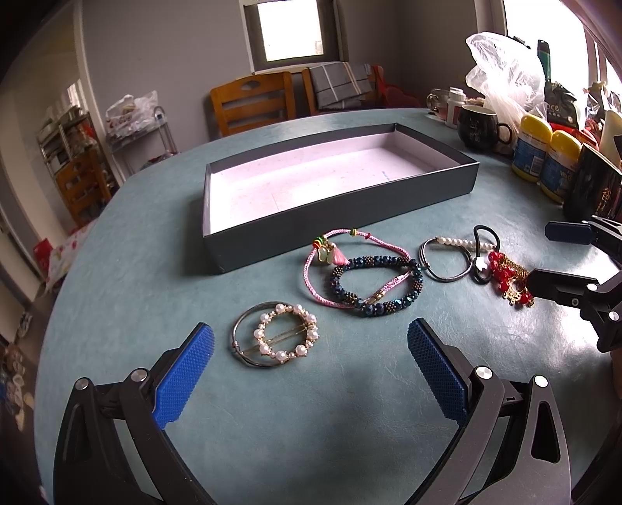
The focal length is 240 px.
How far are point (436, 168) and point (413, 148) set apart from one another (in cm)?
5.5

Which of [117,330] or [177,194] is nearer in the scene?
[117,330]

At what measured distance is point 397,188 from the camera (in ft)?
0.64

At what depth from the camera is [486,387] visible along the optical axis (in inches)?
2.11

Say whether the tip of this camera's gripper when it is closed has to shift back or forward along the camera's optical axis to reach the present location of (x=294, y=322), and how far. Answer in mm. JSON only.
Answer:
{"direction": "forward", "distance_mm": 23}

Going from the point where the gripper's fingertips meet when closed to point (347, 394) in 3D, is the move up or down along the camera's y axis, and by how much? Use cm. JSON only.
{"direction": "down", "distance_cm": 4.1}

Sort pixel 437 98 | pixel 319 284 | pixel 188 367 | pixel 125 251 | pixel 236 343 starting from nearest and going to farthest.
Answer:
pixel 188 367 < pixel 236 343 < pixel 319 284 < pixel 125 251 < pixel 437 98

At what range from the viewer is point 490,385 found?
54 millimetres

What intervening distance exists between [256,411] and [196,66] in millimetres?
1398

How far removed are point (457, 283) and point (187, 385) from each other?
18.2 centimetres

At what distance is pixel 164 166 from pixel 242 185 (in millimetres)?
320

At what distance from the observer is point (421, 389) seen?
110 mm

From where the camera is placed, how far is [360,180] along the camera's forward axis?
0.883 feet

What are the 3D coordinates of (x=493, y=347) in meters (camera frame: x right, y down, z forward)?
(0.120, 0.060, 0.116)

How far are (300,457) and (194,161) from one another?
0.52 meters

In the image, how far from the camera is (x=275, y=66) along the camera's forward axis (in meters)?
1.03

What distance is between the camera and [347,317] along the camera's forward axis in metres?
0.15

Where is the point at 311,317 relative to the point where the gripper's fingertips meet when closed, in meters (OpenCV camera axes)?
(0.001, 0.003, 0.015)

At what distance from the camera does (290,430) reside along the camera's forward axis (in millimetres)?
104

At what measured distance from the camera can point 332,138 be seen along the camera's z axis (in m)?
0.32

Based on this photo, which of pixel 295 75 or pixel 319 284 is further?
pixel 295 75

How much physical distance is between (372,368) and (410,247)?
108mm

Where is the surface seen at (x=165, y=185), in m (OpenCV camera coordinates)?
(-0.268, -0.132, 0.369)

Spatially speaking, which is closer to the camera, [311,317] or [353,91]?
[311,317]

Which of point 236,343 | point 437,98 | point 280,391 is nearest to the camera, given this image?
point 280,391

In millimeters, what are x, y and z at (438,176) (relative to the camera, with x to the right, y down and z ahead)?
(125, -78, 202)

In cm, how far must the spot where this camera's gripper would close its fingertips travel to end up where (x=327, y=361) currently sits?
2.9
